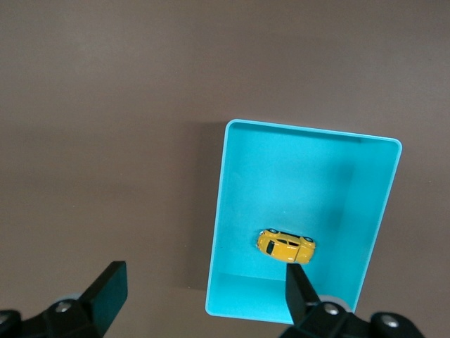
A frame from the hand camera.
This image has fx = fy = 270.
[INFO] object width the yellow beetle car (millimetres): 49
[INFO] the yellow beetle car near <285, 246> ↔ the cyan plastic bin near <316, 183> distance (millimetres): 127
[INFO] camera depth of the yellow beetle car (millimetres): 487
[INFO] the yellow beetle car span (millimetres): 104
